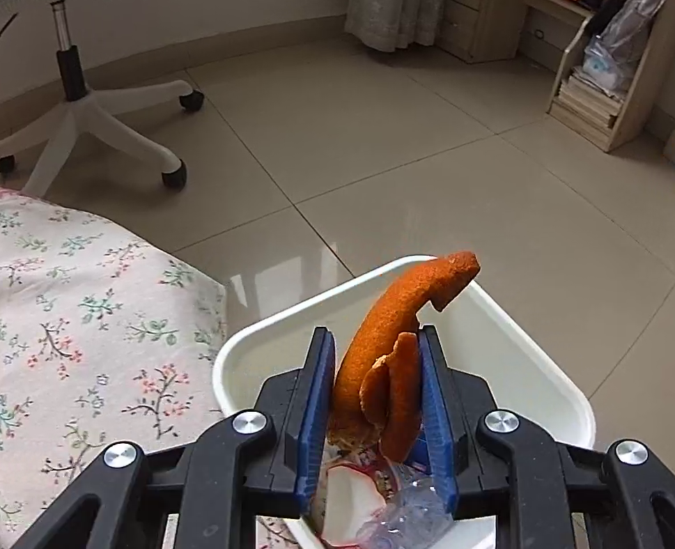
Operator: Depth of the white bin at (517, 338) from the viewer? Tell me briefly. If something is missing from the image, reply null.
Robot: The range from the camera to the white bin at (517, 338) is 31.6 centimeters.
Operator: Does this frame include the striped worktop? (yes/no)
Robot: No
